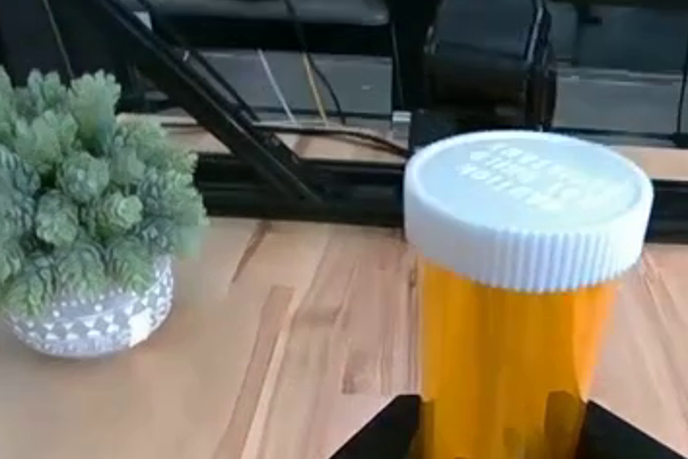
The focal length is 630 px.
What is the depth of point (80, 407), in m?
0.327
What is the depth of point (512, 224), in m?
0.067
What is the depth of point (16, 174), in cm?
27.9
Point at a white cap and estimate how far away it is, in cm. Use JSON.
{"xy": [529, 214], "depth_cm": 6.9}
